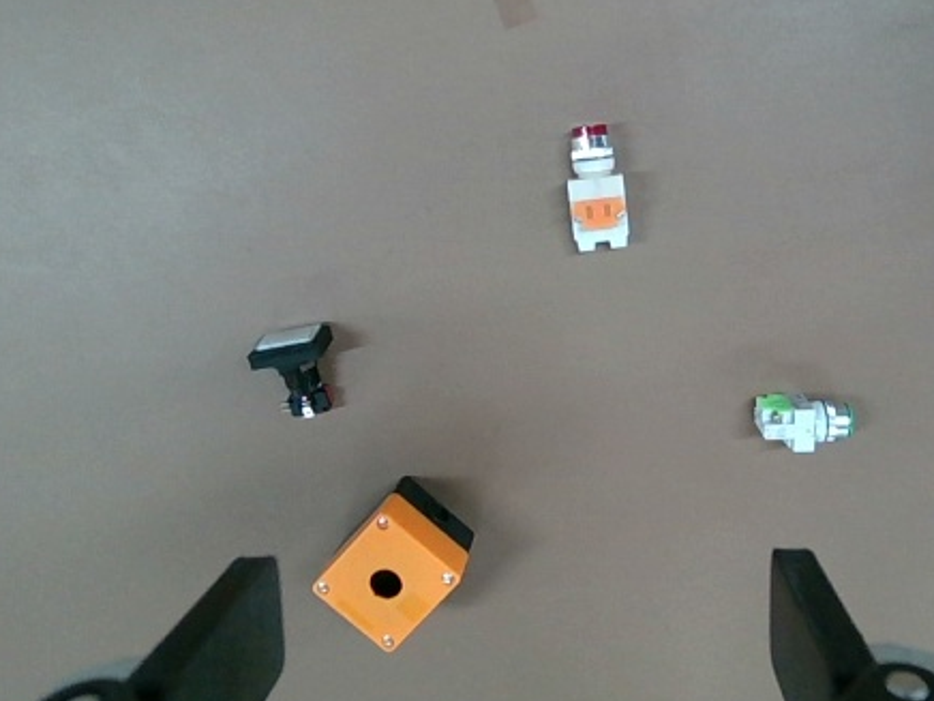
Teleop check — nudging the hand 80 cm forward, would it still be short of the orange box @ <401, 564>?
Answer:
No.
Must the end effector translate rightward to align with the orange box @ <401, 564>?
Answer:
No.
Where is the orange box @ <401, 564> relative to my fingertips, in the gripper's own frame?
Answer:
11.2 cm left, 17.8 cm down and 37.7 cm forward.
